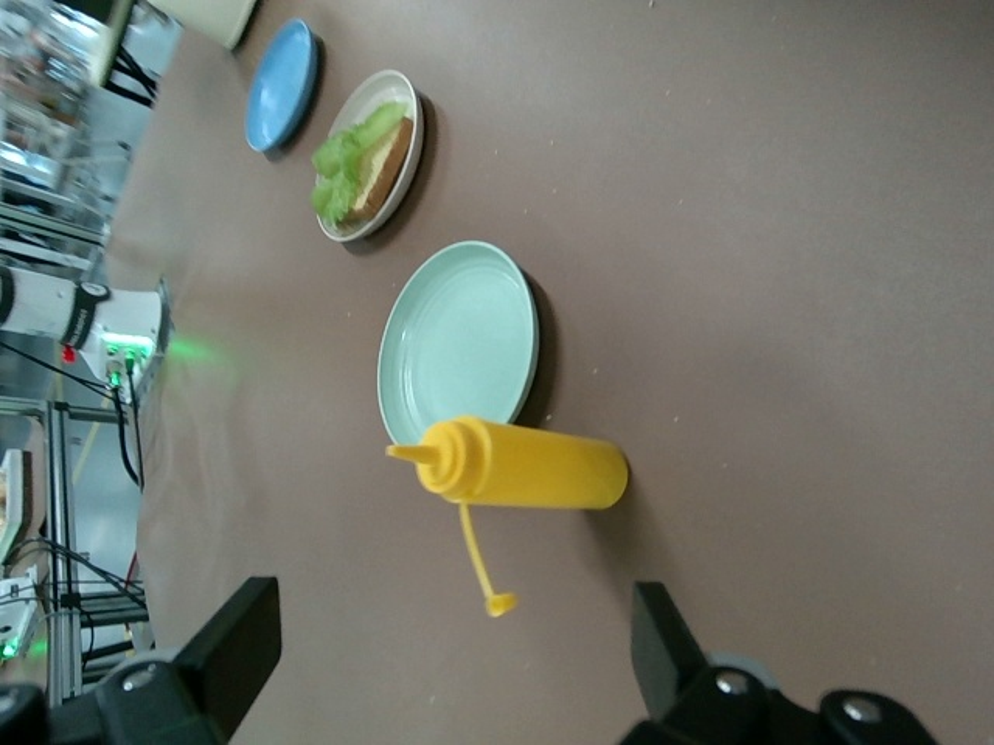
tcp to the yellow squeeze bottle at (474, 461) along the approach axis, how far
approximately 14.3 centimetres

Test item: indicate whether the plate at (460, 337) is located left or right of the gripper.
left

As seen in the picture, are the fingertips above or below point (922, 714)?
above

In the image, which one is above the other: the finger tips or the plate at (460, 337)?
the plate at (460, 337)

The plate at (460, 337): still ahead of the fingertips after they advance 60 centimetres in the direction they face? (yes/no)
no

